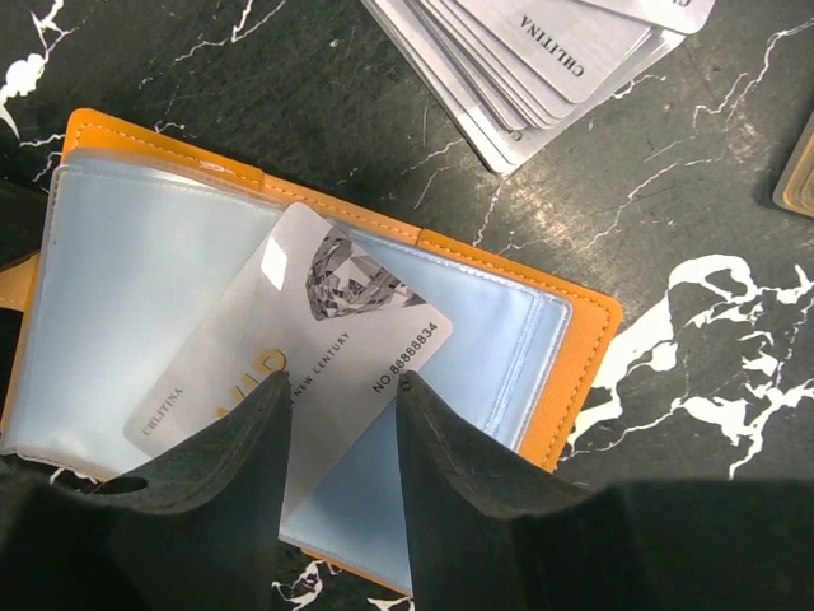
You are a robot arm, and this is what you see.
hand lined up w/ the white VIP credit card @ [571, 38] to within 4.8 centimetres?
no
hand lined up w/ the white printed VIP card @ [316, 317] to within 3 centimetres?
yes
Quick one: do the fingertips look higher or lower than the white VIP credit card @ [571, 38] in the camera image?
lower
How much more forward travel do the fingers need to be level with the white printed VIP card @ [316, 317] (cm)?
1.2
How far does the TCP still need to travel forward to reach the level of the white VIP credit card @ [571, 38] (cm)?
4.0
